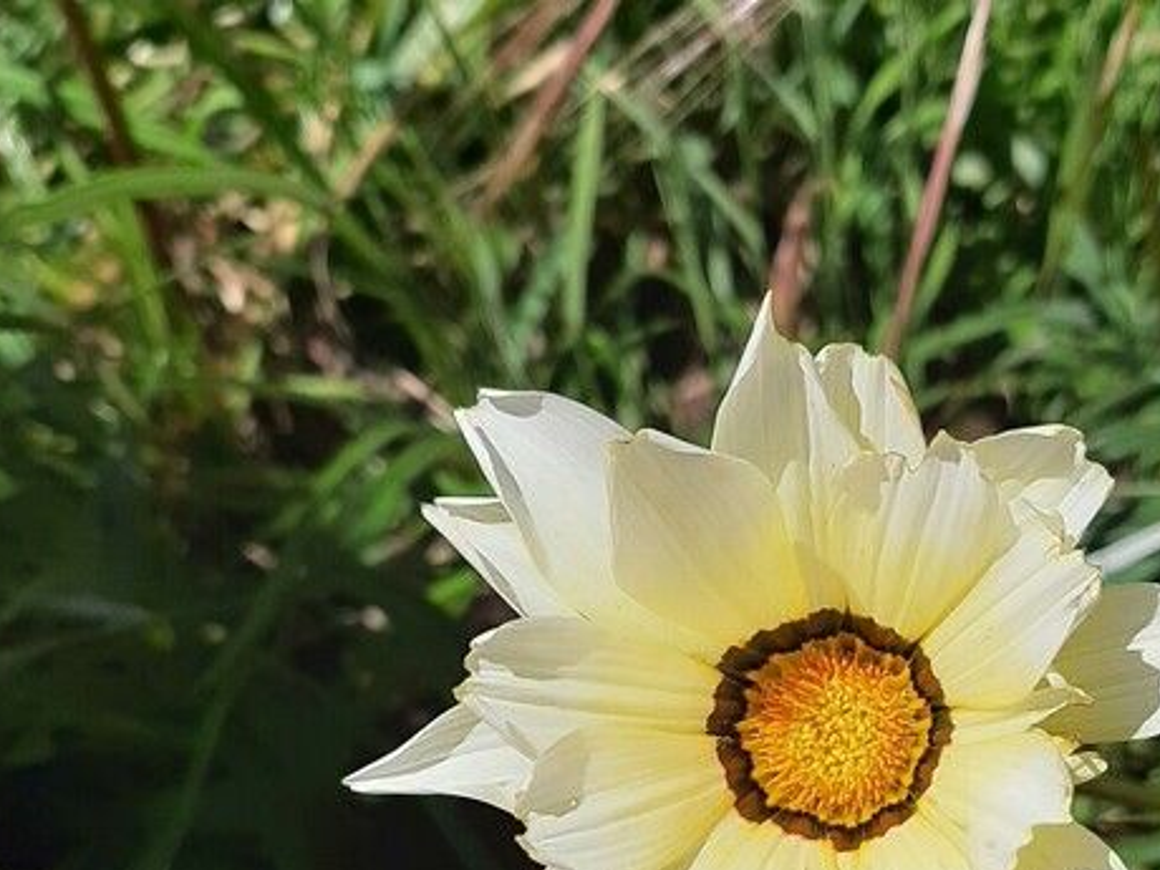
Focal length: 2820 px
Question: How wide is the orange flower center at column 828, row 727 from the gripper's point of view?
Answer: 2.0 centimetres

Question: Determine the physical width of the dark brown ring at column 740, row 709.
Answer: Around 2.1 centimetres across.

Question: Give me the depth of the dark brown ring at column 740, row 709.
Answer: About 25.1 centimetres from the camera.

